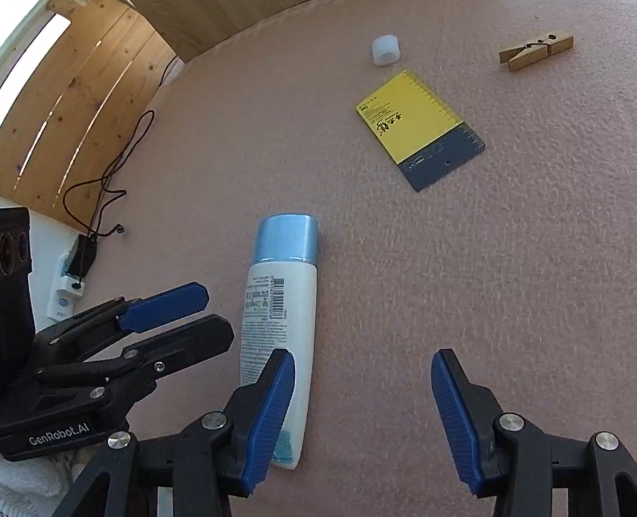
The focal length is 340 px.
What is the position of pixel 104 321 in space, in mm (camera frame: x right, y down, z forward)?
(-132, 36, 172)

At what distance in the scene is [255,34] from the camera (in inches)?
15.89

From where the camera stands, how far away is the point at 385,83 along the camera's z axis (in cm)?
22.2

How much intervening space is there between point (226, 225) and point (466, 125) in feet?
0.636

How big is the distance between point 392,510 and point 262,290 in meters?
0.137

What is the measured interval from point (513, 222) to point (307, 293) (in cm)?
11.3

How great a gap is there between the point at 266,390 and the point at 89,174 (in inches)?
24.27

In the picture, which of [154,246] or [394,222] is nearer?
[394,222]

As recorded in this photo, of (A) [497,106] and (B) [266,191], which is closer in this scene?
(A) [497,106]

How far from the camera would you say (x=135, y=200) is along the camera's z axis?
0.418 m

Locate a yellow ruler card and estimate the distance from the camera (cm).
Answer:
[423,129], 18.9 cm

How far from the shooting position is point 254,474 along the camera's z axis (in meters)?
0.068

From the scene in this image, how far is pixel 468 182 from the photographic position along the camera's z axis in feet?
0.538

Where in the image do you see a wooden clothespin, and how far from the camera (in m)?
(536, 51), 0.150 m

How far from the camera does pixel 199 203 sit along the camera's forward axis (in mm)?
305

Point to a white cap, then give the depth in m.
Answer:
(386, 50), 0.220 m

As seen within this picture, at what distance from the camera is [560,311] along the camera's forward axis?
0.119 meters

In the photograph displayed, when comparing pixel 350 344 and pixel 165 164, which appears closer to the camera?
pixel 350 344

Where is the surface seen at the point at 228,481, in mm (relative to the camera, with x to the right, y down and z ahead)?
(-22, 50, 62)

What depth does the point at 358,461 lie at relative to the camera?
15.0 cm
